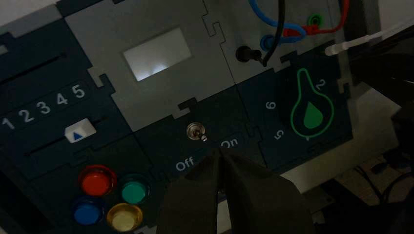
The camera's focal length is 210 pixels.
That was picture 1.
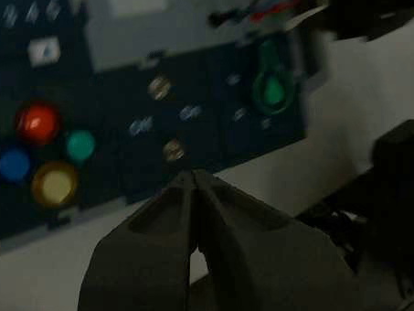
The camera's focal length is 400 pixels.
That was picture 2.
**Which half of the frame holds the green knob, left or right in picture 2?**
left

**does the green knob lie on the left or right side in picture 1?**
right

